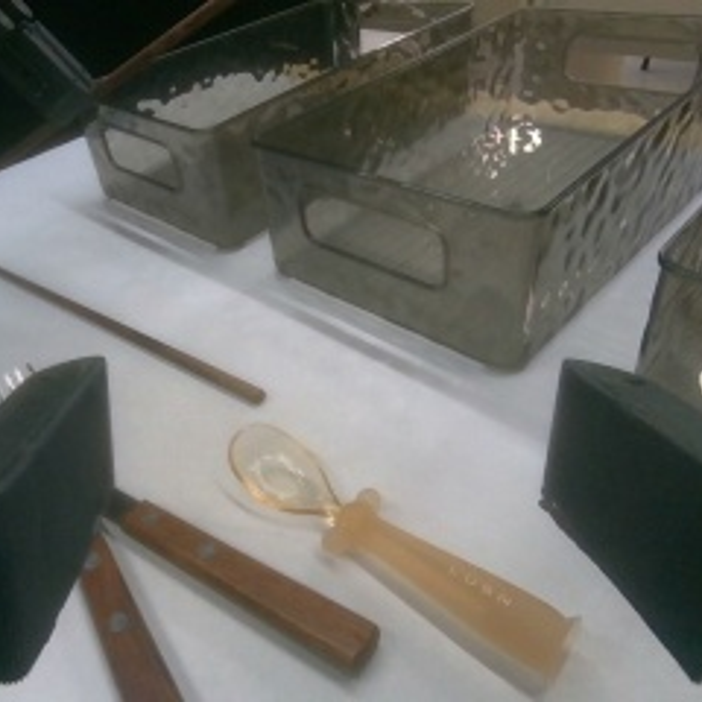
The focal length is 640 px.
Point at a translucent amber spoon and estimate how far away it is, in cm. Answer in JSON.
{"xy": [492, 618], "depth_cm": 18.1}
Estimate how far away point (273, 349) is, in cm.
30.7
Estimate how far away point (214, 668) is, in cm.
19.2
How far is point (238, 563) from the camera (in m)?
0.207
